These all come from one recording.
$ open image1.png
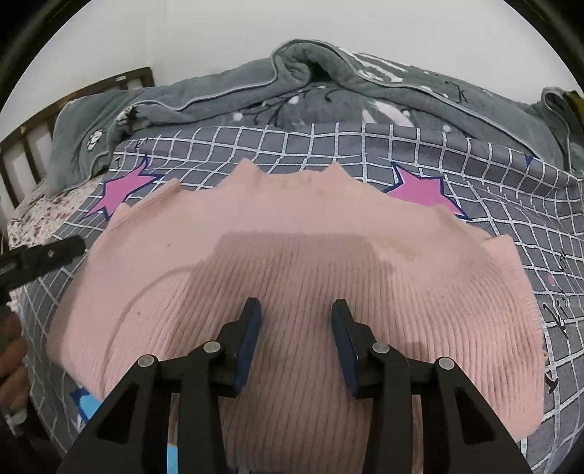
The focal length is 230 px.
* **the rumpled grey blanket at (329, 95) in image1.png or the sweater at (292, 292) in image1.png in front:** the sweater
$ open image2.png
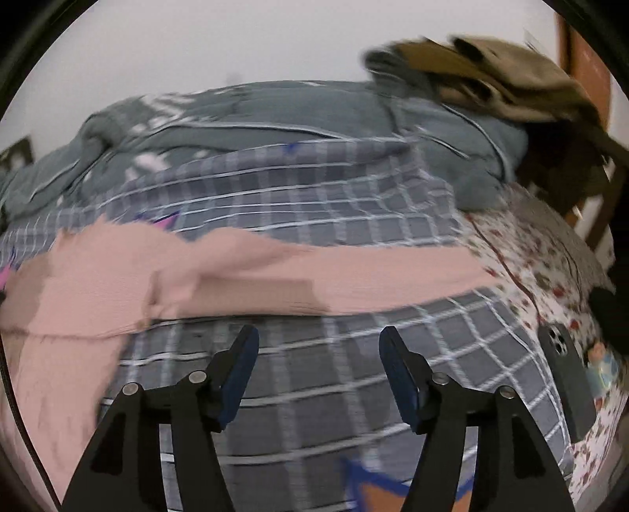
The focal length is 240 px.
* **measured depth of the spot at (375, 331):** 17.9 cm
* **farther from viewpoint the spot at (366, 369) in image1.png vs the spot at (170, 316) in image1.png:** the spot at (170, 316) in image1.png
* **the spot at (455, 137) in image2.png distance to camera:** 31.2 cm
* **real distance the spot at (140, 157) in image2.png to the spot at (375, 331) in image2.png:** 45.4 cm
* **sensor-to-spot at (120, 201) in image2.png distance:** 30.2 cm
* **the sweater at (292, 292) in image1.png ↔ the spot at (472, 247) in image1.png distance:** 14.8 cm
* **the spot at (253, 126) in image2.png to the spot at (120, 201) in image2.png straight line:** 26.3 cm
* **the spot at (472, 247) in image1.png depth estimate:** 14.3 cm
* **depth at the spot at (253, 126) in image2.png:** 32.3 cm
